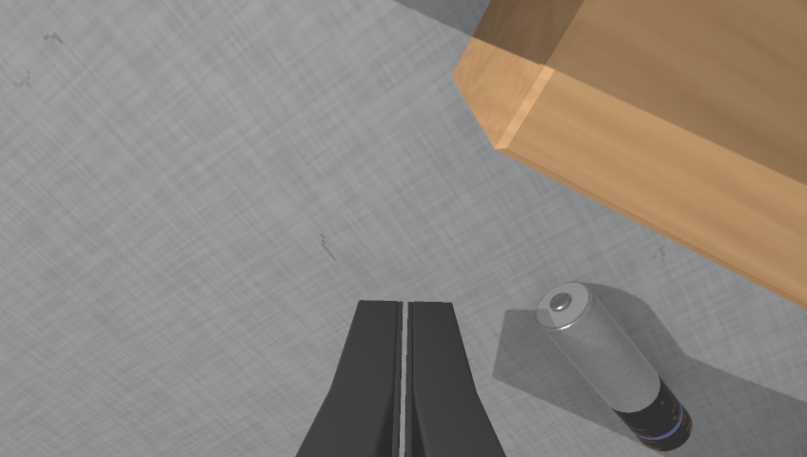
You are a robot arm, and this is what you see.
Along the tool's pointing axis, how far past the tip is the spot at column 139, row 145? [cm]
2.1

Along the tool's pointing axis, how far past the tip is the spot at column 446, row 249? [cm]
2.0

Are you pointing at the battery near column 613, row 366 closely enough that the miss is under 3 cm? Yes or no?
no

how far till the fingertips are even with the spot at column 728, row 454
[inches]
0.7

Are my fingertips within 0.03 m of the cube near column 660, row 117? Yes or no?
no

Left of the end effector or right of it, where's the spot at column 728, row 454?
right

